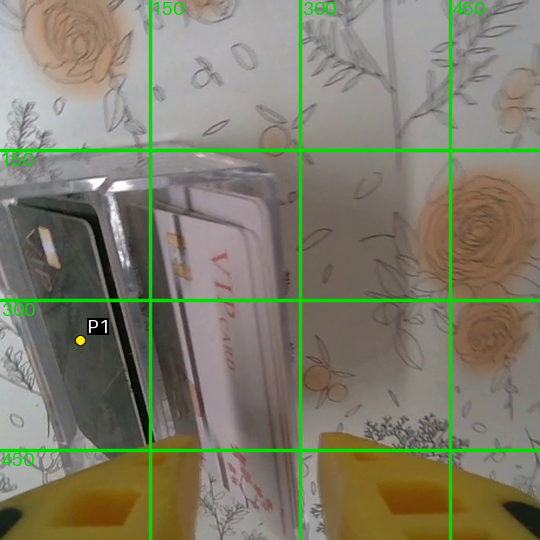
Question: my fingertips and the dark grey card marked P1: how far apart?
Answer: 2 inches

